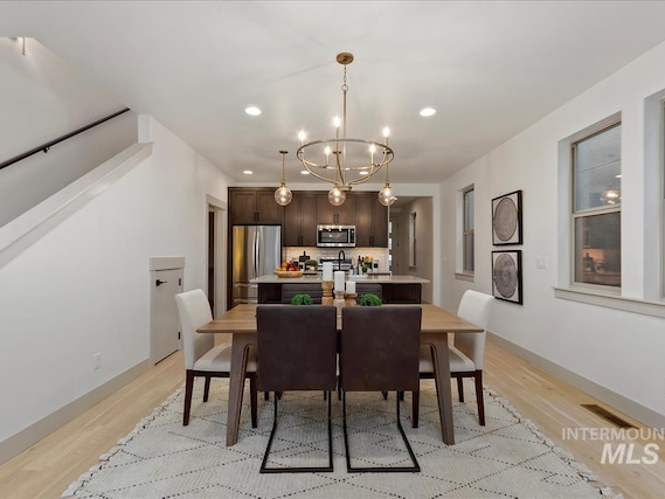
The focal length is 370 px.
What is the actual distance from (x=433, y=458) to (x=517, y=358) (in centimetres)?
249

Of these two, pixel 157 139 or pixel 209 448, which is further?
pixel 157 139

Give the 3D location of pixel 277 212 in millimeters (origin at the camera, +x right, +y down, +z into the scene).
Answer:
(-1021, -693, 6784)

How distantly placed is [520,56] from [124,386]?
407 centimetres

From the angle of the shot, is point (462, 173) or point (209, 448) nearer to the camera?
point (209, 448)

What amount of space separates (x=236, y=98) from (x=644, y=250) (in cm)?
335

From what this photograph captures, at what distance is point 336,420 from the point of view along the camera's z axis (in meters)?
2.55

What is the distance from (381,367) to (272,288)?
9.55 feet

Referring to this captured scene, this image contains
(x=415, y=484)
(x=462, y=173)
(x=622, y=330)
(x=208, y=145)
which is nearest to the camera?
(x=415, y=484)

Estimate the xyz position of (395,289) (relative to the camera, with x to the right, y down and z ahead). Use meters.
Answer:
(0.82, 0.52, 4.75)

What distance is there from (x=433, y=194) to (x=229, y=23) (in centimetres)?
564

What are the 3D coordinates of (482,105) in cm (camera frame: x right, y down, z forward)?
(138, -133, 338)

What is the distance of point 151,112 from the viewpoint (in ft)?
11.7

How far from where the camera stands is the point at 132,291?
3380mm

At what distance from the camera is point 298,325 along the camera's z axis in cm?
201

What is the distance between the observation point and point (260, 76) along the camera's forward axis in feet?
9.25

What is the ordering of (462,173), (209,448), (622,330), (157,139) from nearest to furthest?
1. (209,448)
2. (622,330)
3. (157,139)
4. (462,173)

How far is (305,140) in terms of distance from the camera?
4500mm

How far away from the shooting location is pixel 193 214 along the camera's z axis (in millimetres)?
4821

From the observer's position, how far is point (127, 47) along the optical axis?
2.42 metres

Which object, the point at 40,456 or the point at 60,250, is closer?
the point at 40,456

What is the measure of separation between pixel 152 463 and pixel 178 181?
3166 mm

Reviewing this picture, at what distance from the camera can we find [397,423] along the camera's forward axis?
2.44 m
